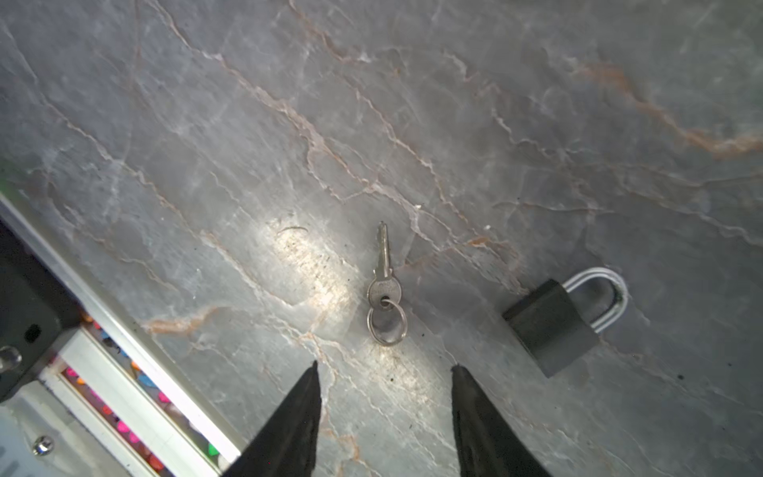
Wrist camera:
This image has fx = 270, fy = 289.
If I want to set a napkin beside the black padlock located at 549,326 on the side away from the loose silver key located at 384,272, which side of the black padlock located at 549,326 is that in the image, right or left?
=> right
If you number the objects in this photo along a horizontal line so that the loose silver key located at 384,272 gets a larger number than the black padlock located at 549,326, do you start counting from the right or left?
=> right
